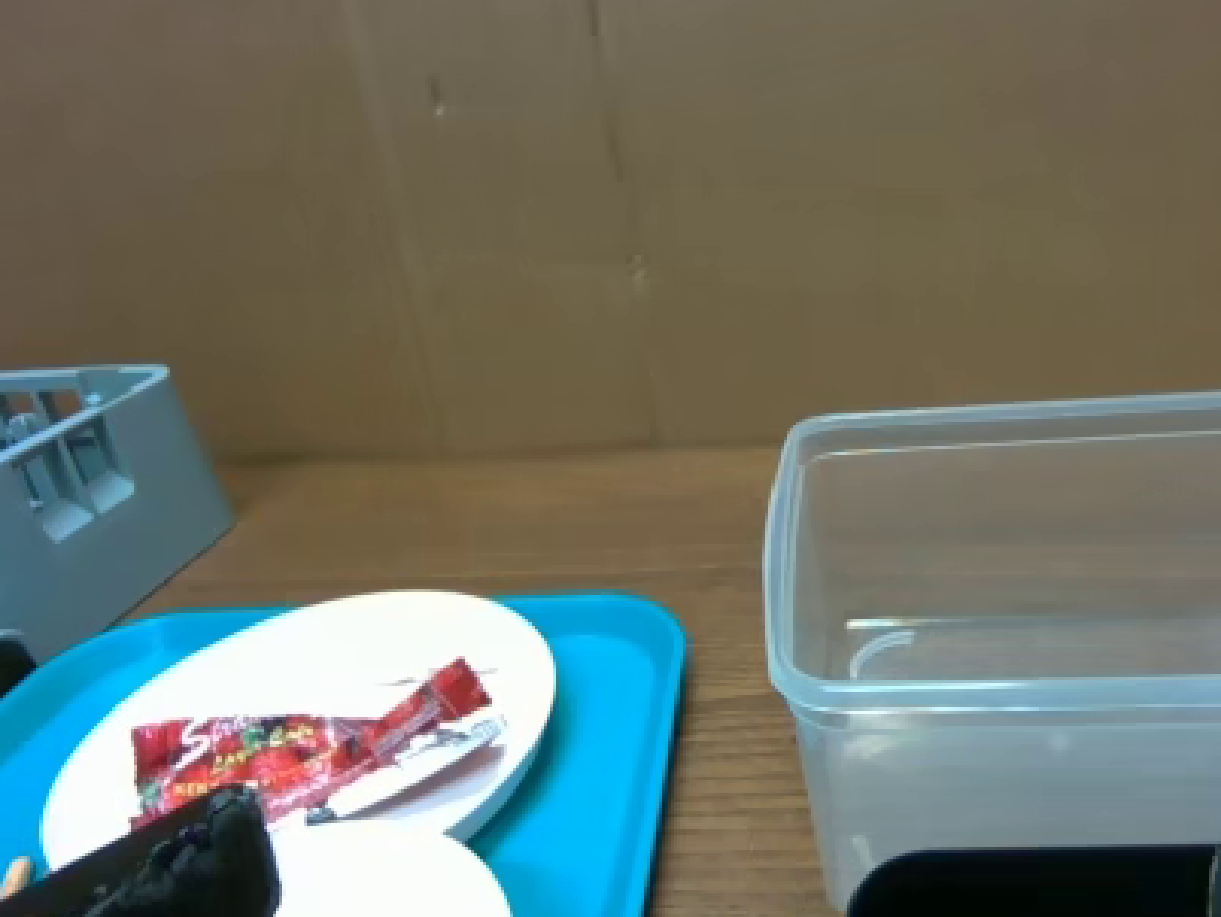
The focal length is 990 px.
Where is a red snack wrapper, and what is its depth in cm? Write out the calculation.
Pixel: (299, 757)
Edge pixels: (137, 790), (494, 716)
Size in the image = sqrt((494 - 137)**2 + (790 - 716)**2) = 365 px
True size ~ 13.1 cm
Distance from the camera = focal length * true size / size in the image = 990 * 13.1 / 365 = 35.5 cm
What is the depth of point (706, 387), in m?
0.635
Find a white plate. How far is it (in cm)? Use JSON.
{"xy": [332, 663], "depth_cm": 43.2}
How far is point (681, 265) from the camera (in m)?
0.599
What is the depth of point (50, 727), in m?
0.434
